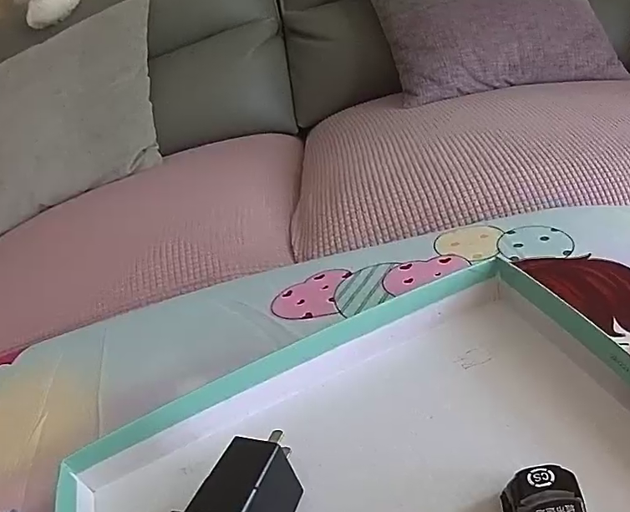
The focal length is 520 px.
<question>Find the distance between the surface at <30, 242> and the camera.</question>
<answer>725 mm</answer>
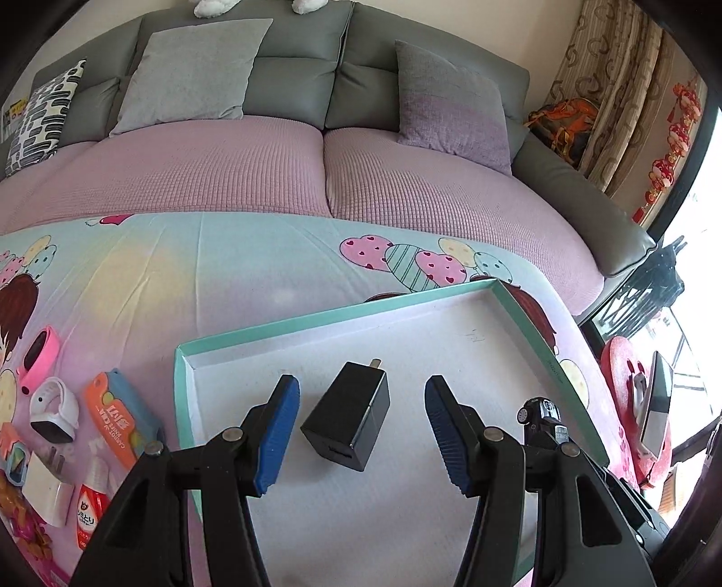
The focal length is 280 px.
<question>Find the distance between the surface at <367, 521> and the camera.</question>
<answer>133 mm</answer>
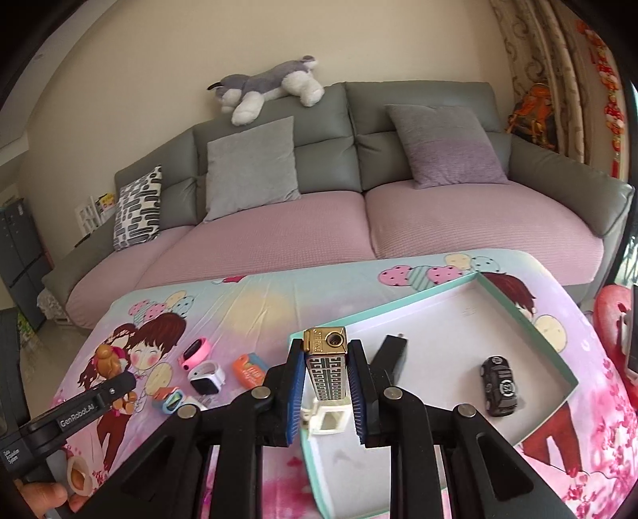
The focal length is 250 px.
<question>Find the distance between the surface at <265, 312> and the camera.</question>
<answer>394 mm</answer>
